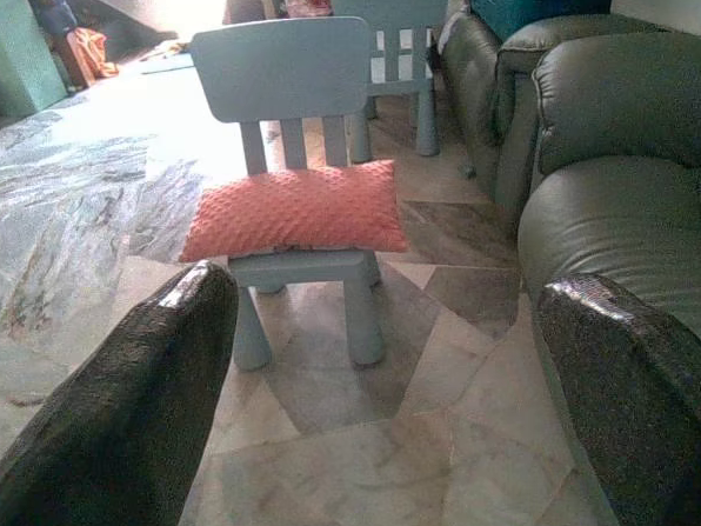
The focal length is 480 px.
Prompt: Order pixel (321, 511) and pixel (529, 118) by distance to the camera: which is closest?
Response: pixel (321, 511)

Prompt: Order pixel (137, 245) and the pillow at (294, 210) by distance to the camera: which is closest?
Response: the pillow at (294, 210)

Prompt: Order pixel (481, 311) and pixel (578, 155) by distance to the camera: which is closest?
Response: pixel (578, 155)

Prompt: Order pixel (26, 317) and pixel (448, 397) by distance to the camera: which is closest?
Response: pixel (448, 397)

